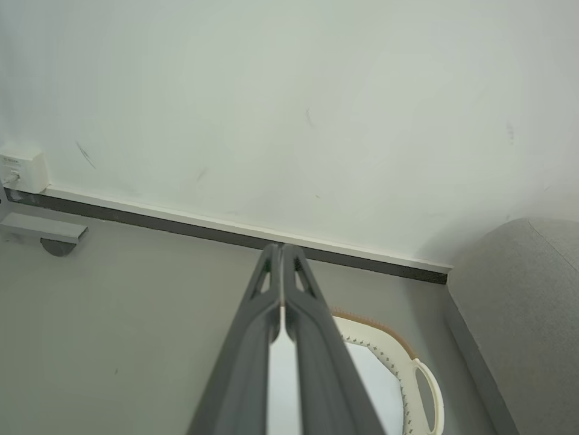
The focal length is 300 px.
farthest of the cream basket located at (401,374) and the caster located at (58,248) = caster
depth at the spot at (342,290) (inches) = 29.9
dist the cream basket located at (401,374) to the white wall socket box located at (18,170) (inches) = 34.8
